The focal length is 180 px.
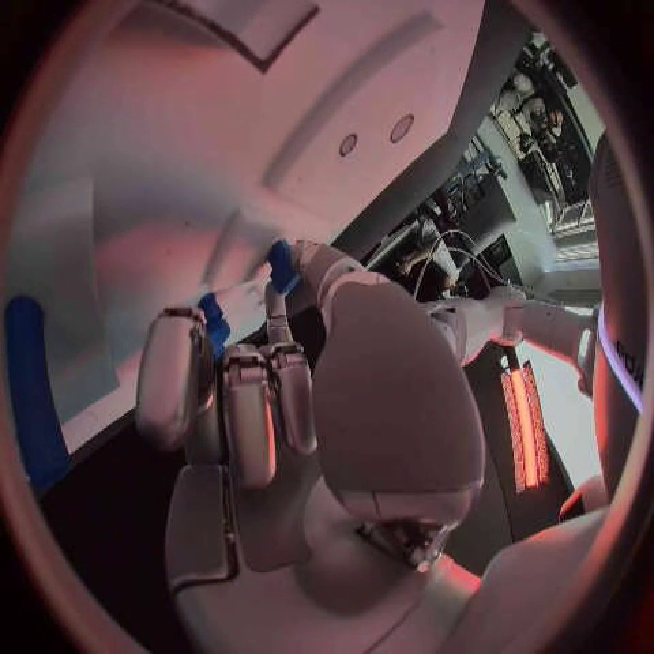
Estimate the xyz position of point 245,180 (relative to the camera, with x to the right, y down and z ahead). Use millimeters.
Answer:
(-34, -52, 68)

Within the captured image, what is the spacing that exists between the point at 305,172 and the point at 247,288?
0.11 metres

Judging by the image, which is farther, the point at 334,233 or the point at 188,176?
the point at 334,233

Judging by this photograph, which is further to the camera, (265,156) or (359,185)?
(359,185)

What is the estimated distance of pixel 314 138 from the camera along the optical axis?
68 millimetres

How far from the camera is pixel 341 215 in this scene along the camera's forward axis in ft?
0.57

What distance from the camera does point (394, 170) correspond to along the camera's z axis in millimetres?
155

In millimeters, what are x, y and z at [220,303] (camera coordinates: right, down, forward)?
(-89, -17, 145)

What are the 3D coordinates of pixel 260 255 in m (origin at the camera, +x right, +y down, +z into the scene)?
(-0.044, -0.041, 0.125)

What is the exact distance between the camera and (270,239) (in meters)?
0.12

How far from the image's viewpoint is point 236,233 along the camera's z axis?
0.09 meters

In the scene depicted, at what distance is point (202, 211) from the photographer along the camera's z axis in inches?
2.51

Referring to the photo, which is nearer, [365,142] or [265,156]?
[265,156]

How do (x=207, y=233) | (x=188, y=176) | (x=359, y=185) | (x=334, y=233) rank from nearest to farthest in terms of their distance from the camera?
(x=188, y=176), (x=207, y=233), (x=359, y=185), (x=334, y=233)

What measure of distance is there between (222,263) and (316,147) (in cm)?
7.3

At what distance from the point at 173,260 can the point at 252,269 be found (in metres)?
0.06

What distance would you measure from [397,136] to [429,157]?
137mm

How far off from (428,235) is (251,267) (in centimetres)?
172.0

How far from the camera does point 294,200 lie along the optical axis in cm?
10.2

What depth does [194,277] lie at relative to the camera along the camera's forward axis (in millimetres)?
92

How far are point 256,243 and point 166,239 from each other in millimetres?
58

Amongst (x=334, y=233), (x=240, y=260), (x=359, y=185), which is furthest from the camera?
(x=334, y=233)

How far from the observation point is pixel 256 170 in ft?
0.22
